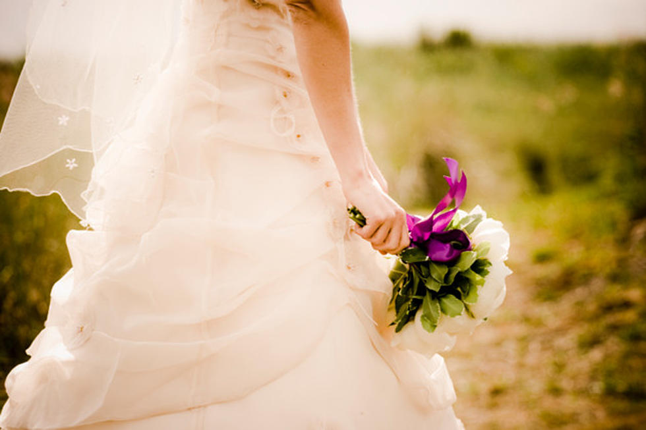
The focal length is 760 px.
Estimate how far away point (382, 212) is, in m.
0.90
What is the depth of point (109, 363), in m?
0.86
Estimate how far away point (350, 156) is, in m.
0.91
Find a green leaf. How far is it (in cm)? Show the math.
Location: (430, 313)
Edge pixels: (430, 292), (430, 332)
Span in pixels = 332 − 292 = 40 px
Real span ≈ 5.0 cm
Distance = focal length × real span ÷ span in pixels = 760 × 5.0 ÷ 40 = 95.0 cm
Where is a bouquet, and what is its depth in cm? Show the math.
Location: (445, 272)
Edge pixels: (423, 353), (463, 172)
Span in pixels = √((463 − 423)² + (353 − 172)²) = 185 px
Real span ≈ 23.1 cm
Distance = focal length × real span ÷ span in pixels = 760 × 23.1 ÷ 185 = 94.9 cm
